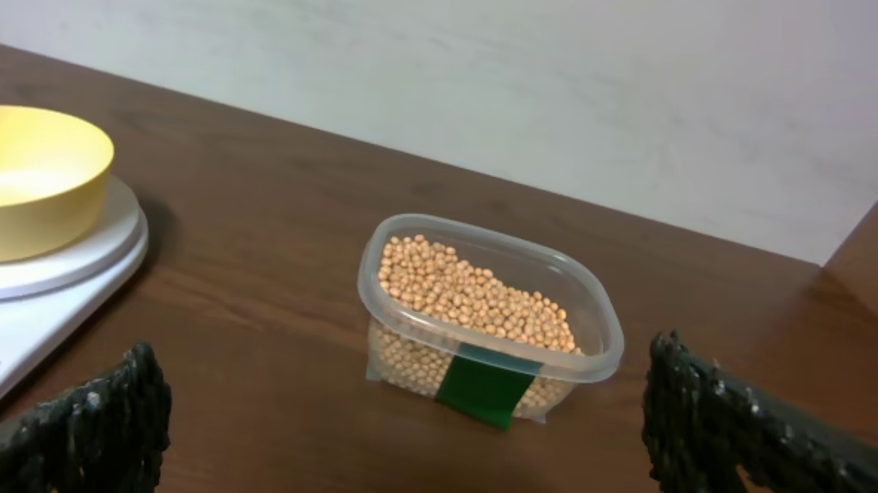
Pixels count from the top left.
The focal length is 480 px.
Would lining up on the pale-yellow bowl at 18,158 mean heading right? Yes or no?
No.
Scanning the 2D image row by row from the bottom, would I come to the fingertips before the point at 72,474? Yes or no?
No.
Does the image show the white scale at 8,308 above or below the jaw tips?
The white scale at 8,308 appears above the jaw tips in the image.
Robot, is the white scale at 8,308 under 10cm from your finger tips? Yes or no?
No.
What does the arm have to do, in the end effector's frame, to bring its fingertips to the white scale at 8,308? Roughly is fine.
Move the gripper 21cm to the left, 8cm down and 14cm forward.
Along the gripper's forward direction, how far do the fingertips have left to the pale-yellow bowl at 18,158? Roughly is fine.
22cm ahead.
